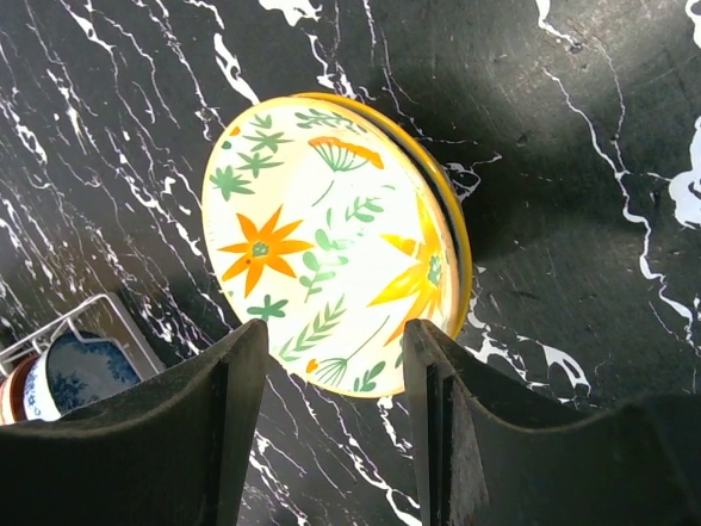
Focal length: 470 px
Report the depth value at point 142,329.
17 inches
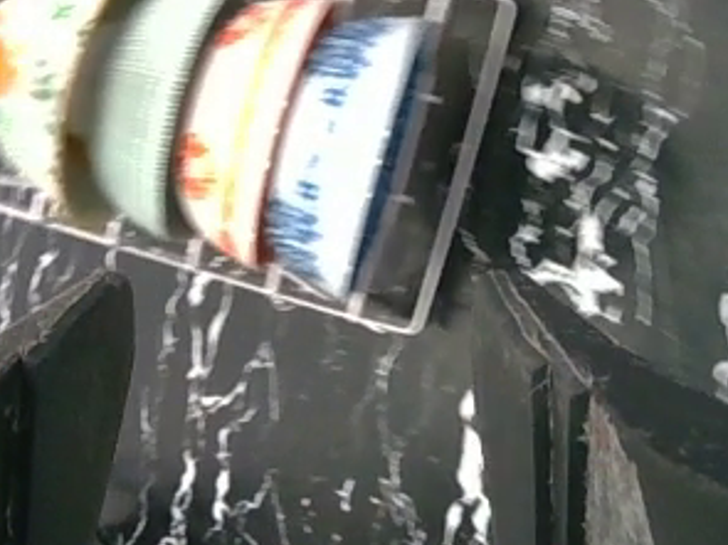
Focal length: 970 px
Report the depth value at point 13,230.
30 inches
